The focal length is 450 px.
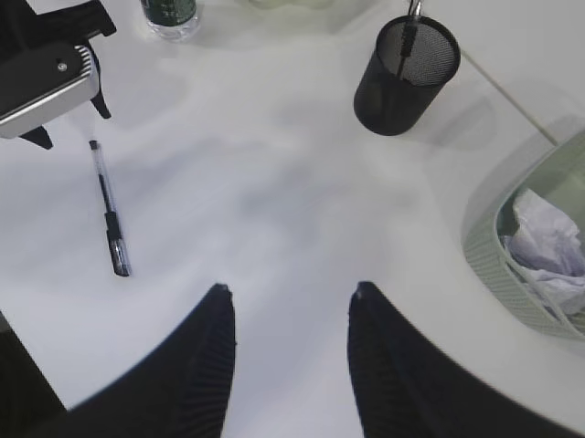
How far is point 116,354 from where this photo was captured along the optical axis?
16.49 inches

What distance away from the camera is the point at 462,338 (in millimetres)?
453

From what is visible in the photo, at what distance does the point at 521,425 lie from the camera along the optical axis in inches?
2.39

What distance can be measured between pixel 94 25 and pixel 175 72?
23.2 cm

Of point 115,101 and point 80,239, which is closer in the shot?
point 80,239

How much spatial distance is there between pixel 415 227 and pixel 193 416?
438mm

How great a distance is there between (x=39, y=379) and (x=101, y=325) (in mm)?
82

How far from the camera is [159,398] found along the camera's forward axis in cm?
6.9

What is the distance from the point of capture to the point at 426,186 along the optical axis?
502mm

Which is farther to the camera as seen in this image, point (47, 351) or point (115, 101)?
point (115, 101)

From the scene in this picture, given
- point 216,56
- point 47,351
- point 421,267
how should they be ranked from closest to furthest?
1. point 47,351
2. point 421,267
3. point 216,56

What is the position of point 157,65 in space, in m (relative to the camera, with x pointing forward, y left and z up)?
(0.520, 0.157, 0.157)

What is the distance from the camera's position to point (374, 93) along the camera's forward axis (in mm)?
465

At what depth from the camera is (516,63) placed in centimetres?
56.7

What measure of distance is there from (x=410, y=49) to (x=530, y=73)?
0.20m

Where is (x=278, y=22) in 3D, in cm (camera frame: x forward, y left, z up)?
(55.4, 2.0, 22.0)

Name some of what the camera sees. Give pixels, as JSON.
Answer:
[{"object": "water bottle", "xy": [171, 14]}]

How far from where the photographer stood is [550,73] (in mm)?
566
